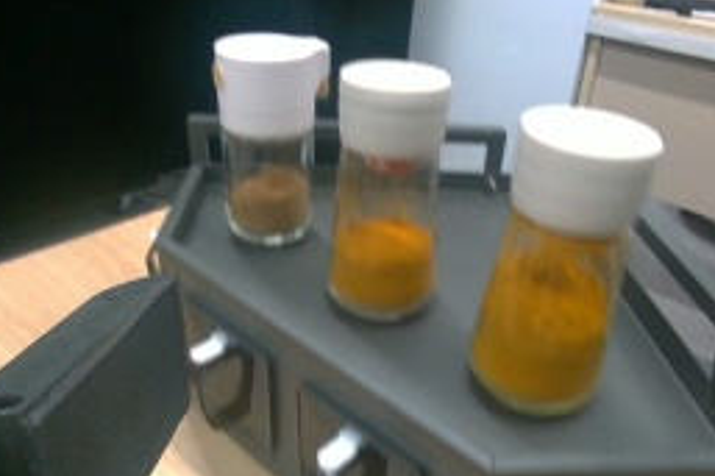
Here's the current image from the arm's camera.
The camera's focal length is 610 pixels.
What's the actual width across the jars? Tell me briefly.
Roughly 2 in.

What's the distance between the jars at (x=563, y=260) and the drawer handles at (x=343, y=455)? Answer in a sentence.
My estimate is 5 in.

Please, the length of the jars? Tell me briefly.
Around 6 in long.

